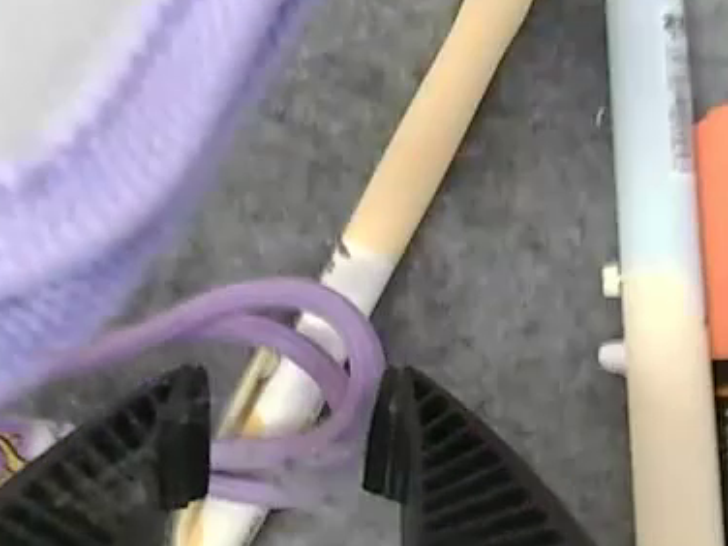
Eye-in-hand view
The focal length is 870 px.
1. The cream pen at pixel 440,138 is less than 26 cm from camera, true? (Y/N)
Y
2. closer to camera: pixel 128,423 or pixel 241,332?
pixel 128,423
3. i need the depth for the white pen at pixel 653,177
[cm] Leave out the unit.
14.7
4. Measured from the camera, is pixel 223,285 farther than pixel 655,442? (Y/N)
Y
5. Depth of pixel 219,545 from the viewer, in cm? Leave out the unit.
14.9
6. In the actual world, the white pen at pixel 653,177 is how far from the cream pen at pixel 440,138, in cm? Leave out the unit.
3.6
